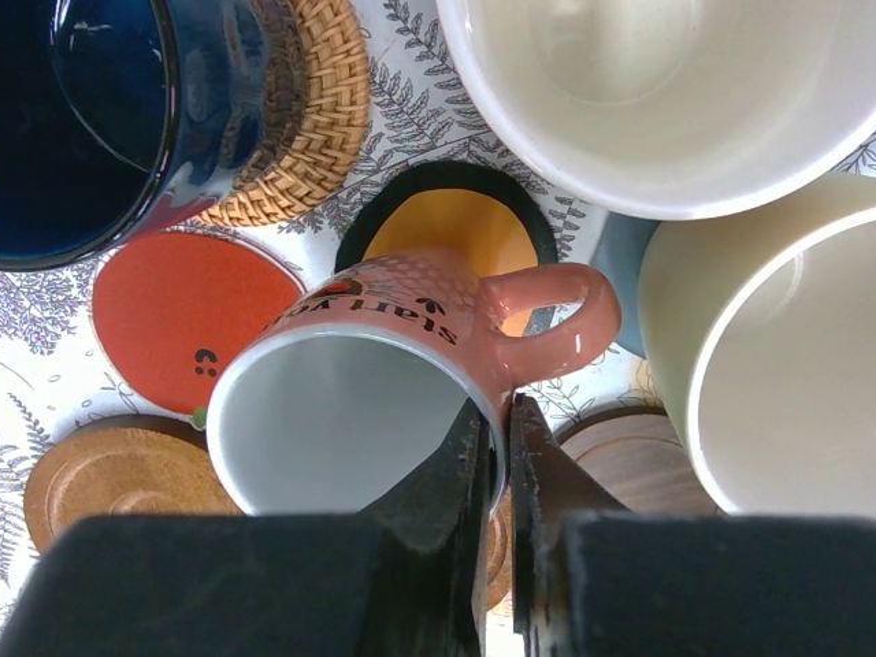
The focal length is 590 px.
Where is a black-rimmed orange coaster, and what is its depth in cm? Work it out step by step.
Position in the image: (456, 205)
Endpoints: (358, 214), (548, 223)
Apparent size = √((548 − 358)² + (223 − 214)²) = 190 px
Physical size ≈ 6.8 cm
Distance = focal length × physical size / apparent size = 590 × 6.8 / 190 = 21.1 cm
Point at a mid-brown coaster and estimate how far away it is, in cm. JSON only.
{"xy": [311, 171], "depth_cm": 20.2}
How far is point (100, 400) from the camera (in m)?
0.245
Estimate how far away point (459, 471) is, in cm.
9.4
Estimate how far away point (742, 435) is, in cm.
16.0
